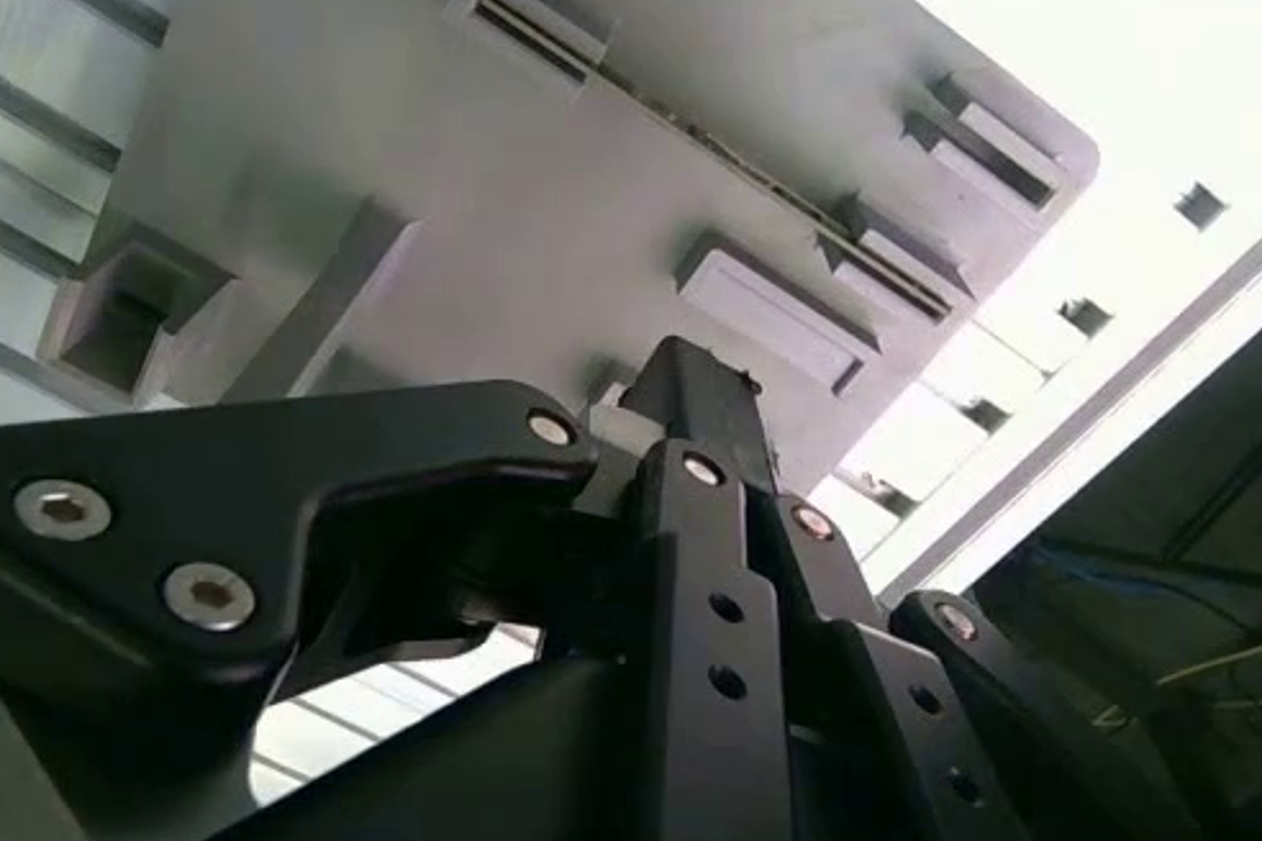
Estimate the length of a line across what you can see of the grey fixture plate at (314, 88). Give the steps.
True span: about 22.9 cm
Edges: (154, 80), (1063, 209)
Span in pixels = sqrt((1063 - 154)^2 + (209 - 80)^2) = 918 px
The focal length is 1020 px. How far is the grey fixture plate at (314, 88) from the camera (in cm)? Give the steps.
Depth = focal length * true span / span in pixels = 1020 * 22.9 / 918 = 25.4 cm
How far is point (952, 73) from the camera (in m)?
0.25
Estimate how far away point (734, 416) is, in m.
0.15
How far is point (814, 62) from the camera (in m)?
0.25
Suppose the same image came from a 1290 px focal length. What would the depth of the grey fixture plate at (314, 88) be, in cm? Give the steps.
Depth = focal length * true span / span in pixels = 1290 * 22.9 / 918 = 32.2 cm
